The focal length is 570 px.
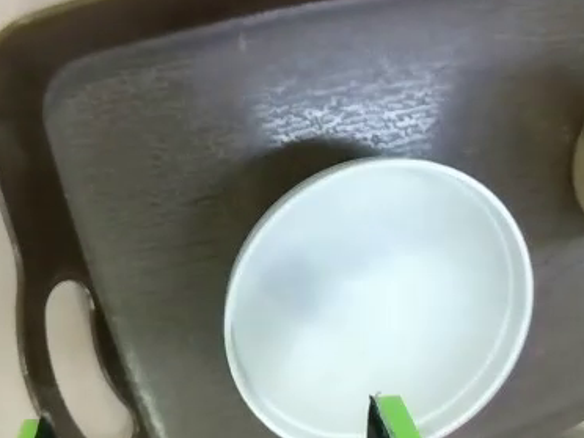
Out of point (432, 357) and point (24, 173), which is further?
point (432, 357)

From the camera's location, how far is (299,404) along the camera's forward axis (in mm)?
218

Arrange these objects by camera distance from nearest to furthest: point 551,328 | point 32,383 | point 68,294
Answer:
1. point 32,383
2. point 68,294
3. point 551,328

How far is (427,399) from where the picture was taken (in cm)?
22.4

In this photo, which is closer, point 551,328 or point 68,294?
point 68,294

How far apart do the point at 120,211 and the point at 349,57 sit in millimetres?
110

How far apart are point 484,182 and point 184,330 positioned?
0.483 feet

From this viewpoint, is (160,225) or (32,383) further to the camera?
(160,225)

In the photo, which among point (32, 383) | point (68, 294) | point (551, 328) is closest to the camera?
point (32, 383)

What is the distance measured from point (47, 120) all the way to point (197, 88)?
0.199 feet

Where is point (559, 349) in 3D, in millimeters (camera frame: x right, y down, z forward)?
(143, 68, 276)

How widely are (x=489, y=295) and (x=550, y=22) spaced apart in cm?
12.5

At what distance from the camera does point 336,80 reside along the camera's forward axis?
0.22 m

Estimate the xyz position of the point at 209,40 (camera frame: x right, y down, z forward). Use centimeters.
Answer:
(-3.1, -6.9, 21.1)

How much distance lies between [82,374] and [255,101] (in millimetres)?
140

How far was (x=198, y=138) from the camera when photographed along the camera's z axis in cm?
22.0

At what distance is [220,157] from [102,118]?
1.94 inches

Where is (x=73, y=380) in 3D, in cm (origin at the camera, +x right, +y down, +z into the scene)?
(-9.7, 7.2, 23.4)

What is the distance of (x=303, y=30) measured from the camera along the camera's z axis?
0.21m

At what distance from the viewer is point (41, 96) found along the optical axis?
0.670 feet

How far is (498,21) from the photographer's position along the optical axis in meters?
0.23

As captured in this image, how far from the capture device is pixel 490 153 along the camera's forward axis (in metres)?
0.24

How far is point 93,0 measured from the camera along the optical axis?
181mm
